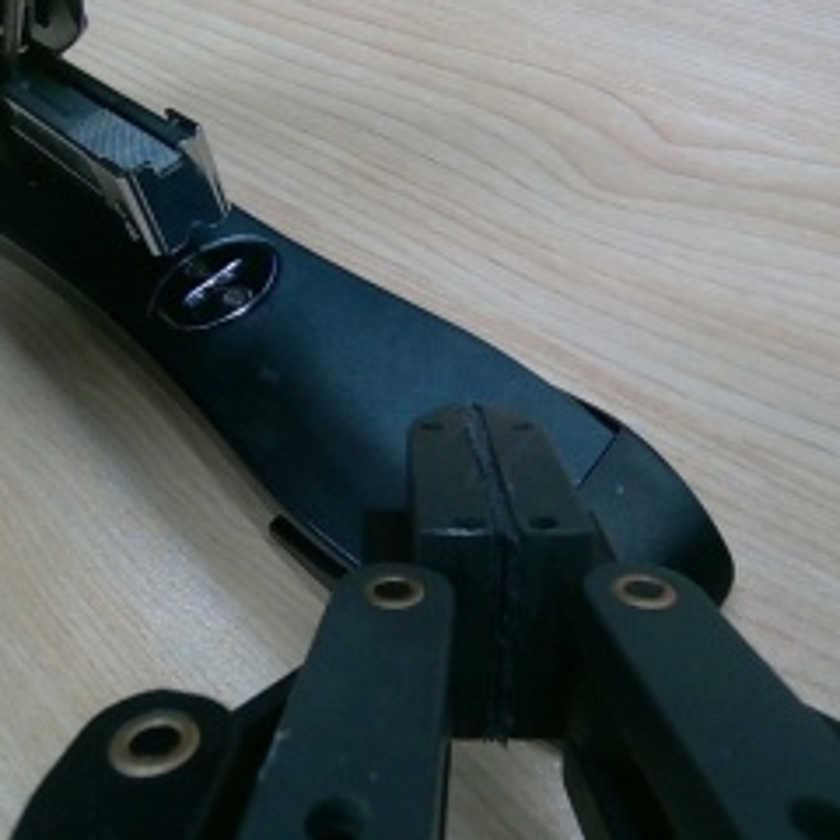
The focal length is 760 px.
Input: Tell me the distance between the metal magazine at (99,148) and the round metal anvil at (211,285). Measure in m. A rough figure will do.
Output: 0.03 meters
